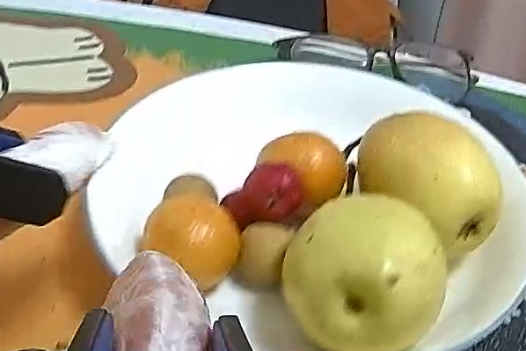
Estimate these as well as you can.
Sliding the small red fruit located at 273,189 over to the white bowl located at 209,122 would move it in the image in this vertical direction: up.
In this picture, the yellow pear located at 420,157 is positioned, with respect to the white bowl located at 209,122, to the right.
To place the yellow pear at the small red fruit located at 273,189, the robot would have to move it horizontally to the left in the image.
